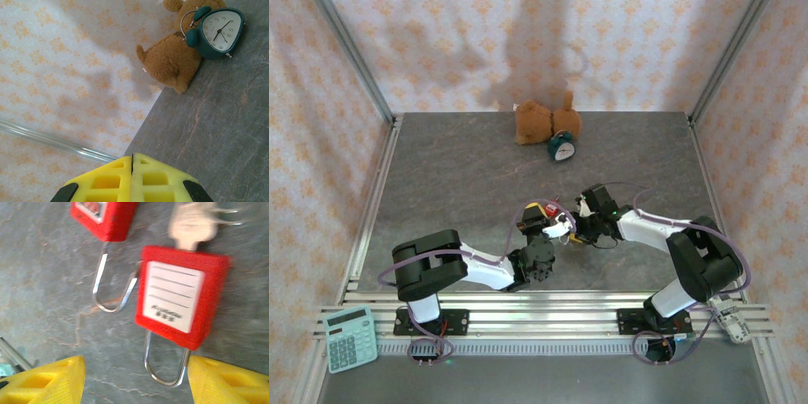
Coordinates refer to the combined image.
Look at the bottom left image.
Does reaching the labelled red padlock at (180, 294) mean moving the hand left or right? Right
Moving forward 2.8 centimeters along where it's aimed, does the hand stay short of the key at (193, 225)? No
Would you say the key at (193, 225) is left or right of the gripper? Right
